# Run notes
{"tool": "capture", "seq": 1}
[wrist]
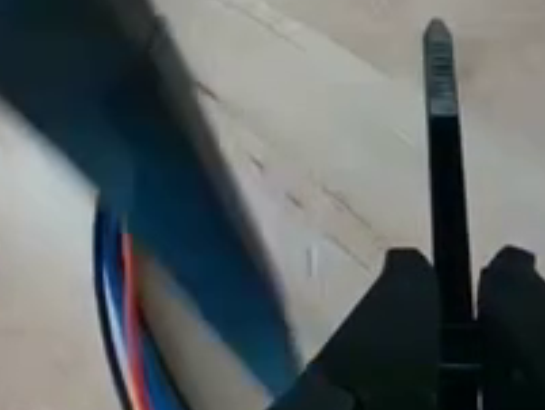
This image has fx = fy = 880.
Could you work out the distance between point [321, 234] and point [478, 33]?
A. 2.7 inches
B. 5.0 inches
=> A. 2.7 inches
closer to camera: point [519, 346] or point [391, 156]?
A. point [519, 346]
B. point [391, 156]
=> A. point [519, 346]
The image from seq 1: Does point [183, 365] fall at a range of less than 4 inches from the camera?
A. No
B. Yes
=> A. No
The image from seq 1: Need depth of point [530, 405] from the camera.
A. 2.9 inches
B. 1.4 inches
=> A. 2.9 inches
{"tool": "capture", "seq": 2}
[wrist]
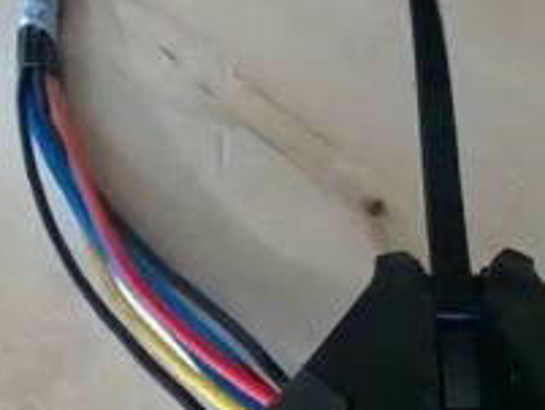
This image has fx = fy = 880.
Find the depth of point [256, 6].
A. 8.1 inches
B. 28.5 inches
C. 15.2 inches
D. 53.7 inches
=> A. 8.1 inches
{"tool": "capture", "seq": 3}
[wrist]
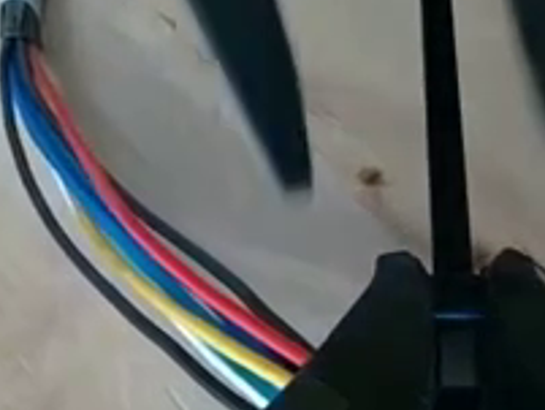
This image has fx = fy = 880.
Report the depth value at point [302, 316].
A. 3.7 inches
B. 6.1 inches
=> B. 6.1 inches
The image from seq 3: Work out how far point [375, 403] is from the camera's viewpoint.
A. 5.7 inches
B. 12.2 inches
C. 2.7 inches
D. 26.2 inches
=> C. 2.7 inches
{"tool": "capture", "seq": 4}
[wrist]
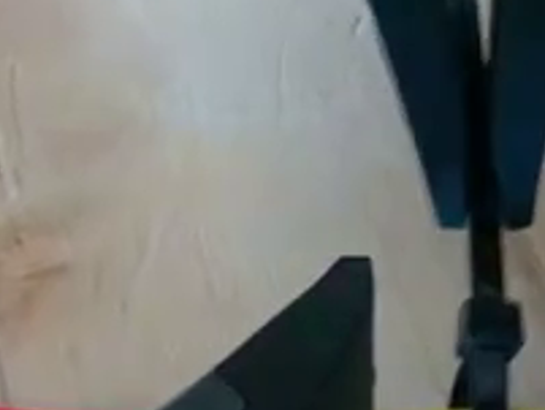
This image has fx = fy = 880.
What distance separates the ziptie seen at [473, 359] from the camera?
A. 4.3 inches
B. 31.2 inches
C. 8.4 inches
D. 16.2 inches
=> A. 4.3 inches
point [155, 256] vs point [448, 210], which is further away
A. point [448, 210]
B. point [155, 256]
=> B. point [155, 256]
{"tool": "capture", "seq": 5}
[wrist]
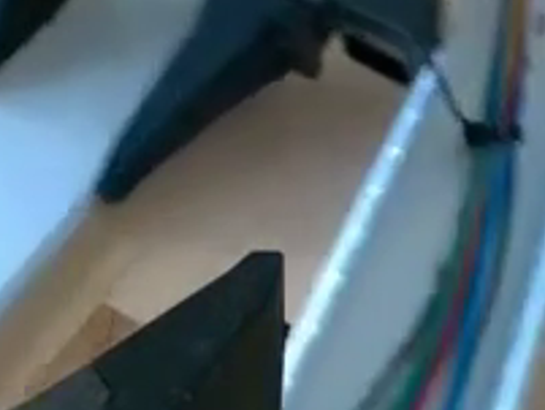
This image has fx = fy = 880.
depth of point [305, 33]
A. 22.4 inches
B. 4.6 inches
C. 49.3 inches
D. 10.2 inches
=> D. 10.2 inches
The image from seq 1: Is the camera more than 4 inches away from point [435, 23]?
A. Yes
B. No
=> A. Yes
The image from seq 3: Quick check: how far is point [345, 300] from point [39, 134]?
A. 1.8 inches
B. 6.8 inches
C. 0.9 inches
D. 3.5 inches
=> D. 3.5 inches
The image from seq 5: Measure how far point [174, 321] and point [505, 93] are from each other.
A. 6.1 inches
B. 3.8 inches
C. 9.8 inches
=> C. 9.8 inches
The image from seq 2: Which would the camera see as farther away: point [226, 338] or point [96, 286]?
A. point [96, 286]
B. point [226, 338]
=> A. point [96, 286]
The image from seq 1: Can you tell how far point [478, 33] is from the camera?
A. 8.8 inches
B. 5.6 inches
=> A. 8.8 inches
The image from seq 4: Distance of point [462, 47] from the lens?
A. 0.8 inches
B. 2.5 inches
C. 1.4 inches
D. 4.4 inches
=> D. 4.4 inches
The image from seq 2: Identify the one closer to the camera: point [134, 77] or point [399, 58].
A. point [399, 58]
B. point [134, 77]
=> A. point [399, 58]
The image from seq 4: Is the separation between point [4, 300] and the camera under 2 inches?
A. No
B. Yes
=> A. No
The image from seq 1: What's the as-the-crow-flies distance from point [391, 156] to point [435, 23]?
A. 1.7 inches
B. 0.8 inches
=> A. 1.7 inches
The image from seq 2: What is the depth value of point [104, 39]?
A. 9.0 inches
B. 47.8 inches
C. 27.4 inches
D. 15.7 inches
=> A. 9.0 inches
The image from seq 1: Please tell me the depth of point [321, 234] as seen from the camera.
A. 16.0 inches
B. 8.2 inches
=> B. 8.2 inches
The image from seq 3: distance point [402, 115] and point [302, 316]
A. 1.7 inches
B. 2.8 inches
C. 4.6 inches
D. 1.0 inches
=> A. 1.7 inches
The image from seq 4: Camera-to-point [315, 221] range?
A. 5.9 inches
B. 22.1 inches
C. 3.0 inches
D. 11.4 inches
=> A. 5.9 inches
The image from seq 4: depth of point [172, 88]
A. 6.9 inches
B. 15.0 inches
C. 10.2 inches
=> A. 6.9 inches
